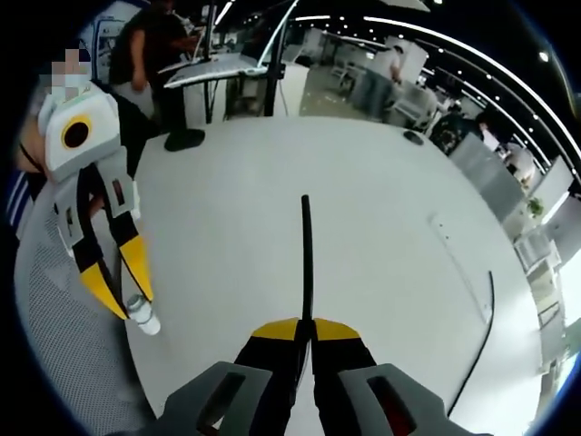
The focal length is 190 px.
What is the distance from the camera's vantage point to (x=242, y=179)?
318 millimetres

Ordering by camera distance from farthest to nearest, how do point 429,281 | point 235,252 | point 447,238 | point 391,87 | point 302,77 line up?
1. point 391,87
2. point 302,77
3. point 447,238
4. point 429,281
5. point 235,252

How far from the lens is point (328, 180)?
14.20 inches

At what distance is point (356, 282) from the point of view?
0.25 meters

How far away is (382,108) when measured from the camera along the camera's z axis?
8.452 ft

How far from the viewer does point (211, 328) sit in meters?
0.18

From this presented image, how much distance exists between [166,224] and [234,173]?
15.2 cm

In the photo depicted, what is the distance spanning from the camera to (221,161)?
338mm

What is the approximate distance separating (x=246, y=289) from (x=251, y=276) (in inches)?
0.70

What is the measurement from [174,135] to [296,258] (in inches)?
15.23

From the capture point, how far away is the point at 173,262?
21.0cm

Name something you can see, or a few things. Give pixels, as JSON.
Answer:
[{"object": "cable", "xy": [307, 246]}]

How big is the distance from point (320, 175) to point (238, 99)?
2412 millimetres

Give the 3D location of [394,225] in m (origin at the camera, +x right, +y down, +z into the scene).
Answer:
(0.176, -0.001, 0.326)

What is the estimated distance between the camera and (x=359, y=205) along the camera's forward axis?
336 mm

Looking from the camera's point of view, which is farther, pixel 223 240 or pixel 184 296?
pixel 223 240

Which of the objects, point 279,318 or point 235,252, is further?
point 235,252

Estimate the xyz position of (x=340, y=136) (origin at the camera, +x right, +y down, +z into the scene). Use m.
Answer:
(0.117, -0.253, 0.494)
